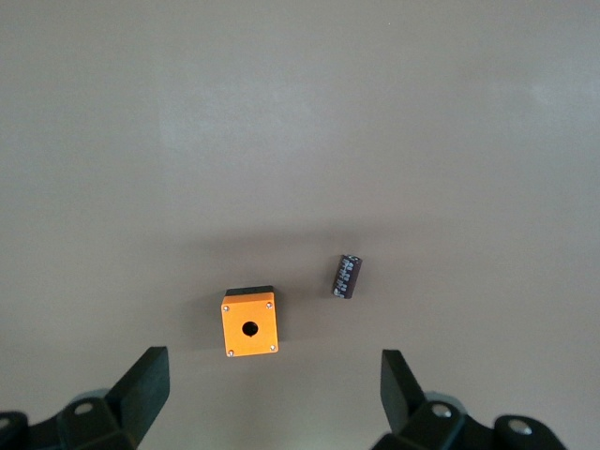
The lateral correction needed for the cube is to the left.
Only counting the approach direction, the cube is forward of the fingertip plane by 34 centimeters.
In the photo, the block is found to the right of the gripper.
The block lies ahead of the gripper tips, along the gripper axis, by 37 centimeters.
